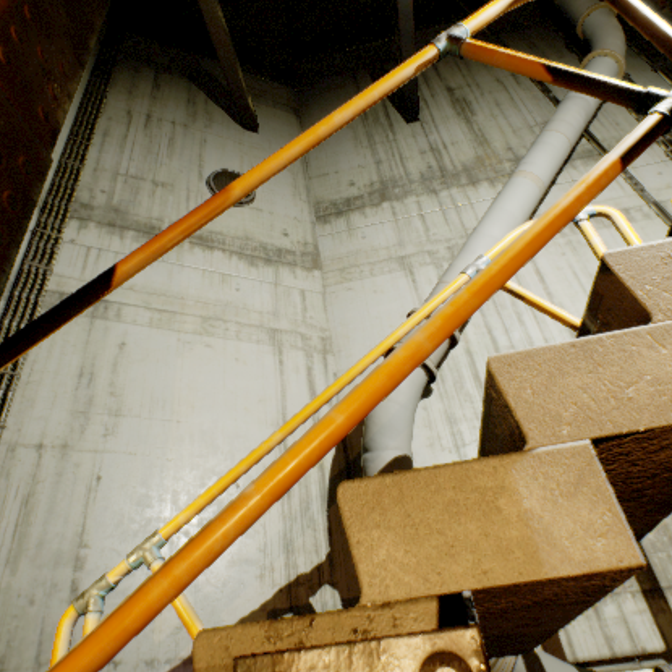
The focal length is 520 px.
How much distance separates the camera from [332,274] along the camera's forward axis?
8.06 meters

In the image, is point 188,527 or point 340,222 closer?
point 188,527

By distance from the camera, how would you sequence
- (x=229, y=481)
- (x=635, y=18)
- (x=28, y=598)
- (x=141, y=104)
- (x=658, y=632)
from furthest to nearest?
(x=141, y=104) > (x=658, y=632) > (x=28, y=598) > (x=229, y=481) > (x=635, y=18)

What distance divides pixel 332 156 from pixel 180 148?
290 centimetres

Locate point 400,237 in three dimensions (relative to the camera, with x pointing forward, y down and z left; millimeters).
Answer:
(8244, -1621, -1020)

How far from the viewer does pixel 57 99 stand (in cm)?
111

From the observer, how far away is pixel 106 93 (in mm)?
8232

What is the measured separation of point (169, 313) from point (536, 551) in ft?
19.6

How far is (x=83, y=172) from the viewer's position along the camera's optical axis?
712 centimetres

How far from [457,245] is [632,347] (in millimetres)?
6966

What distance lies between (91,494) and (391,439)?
2900 mm

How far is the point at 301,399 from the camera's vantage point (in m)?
6.62

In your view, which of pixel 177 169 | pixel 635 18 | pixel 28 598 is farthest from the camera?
pixel 177 169

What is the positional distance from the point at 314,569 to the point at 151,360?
113 inches

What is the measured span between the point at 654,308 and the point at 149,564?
110 inches

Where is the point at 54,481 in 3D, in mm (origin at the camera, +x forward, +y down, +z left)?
(4884, 1336, 2646)

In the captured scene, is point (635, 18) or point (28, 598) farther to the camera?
point (28, 598)

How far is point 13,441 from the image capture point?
16.1 feet

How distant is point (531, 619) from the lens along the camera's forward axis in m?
1.53

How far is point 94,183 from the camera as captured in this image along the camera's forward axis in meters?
7.09

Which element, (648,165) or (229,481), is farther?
(648,165)

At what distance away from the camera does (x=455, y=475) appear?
3.80 feet

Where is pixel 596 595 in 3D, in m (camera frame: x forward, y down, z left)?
(1.27, 0.57, -0.58)
